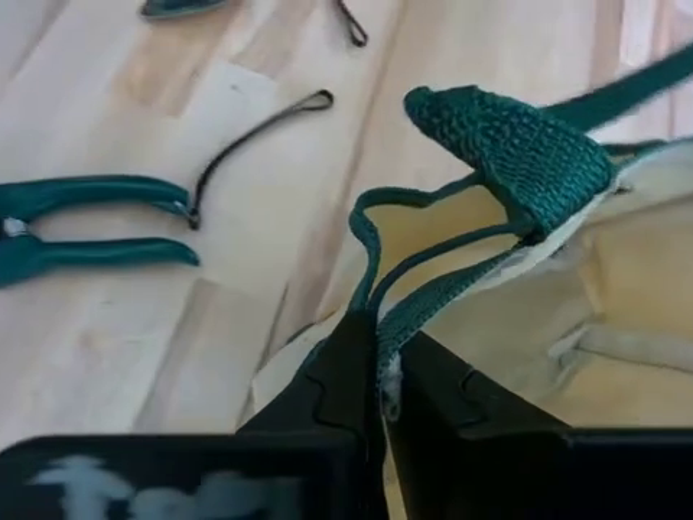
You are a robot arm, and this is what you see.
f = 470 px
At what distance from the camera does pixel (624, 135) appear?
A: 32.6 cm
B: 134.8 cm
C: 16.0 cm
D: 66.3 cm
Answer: A
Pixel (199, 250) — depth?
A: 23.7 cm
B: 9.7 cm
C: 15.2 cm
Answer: A
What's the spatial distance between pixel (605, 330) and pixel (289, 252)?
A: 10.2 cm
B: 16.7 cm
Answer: B
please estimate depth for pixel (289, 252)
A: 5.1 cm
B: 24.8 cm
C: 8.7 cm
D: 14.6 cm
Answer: B
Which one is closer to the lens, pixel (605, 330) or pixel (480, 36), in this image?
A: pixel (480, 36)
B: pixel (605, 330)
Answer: B
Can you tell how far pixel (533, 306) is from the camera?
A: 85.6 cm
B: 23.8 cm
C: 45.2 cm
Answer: B
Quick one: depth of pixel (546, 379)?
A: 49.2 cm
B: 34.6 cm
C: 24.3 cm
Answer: C
